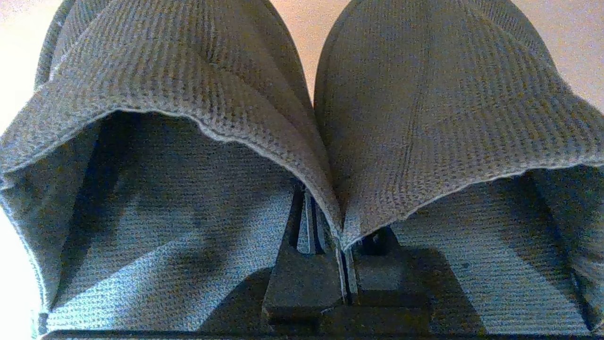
the spot at (26, 20) depth from viewpoint - 275mm
camera range to the spot at (18, 87) - 262mm
measured distance the spot at (18, 87) to the spot at (26, 20) - 66mm
